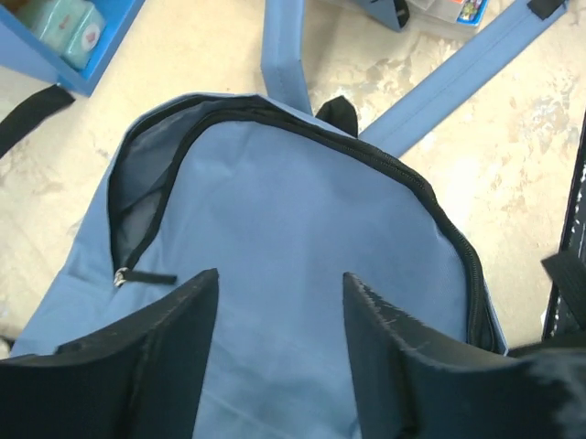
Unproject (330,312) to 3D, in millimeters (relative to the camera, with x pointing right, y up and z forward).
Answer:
(25, -72, 285)

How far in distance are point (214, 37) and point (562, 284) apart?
1.441 ft

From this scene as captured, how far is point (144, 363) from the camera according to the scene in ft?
0.25

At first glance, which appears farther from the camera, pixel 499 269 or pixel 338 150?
pixel 499 269

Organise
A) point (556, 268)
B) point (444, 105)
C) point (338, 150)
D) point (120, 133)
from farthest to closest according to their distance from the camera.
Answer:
1. point (120, 133)
2. point (444, 105)
3. point (556, 268)
4. point (338, 150)

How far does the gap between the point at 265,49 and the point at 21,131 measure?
0.30 metres

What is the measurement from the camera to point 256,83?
391 mm

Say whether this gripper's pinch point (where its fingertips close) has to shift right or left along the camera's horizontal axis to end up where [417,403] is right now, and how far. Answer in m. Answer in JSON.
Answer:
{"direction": "right", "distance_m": 0.028}

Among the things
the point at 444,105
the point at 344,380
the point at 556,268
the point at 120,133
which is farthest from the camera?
the point at 120,133

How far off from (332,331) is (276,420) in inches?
3.15

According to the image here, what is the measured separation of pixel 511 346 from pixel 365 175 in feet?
0.70

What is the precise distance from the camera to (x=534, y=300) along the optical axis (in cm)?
31.7

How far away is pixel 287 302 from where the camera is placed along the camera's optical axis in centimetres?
28.9

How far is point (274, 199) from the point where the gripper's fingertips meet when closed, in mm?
139

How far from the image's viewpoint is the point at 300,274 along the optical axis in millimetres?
283

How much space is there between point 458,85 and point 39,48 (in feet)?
1.35

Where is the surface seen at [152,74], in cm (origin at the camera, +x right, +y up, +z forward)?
(-16.8, 17.0, 40.6)

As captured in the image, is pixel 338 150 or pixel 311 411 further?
pixel 311 411

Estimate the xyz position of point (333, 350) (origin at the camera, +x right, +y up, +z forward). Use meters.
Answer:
(0.028, -0.104, 0.288)

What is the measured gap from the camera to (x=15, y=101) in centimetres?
41.4

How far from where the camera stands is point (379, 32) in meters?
0.39

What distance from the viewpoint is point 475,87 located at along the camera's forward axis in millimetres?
365

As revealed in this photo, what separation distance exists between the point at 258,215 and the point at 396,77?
0.22 m

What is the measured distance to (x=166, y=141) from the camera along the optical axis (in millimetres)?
296

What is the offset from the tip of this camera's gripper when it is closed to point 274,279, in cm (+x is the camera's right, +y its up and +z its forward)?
(-1.2, -2.2, 14.5)

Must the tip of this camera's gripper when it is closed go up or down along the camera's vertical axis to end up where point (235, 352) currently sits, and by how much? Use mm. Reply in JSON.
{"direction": "down", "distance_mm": 79}

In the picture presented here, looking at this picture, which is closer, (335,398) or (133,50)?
(335,398)
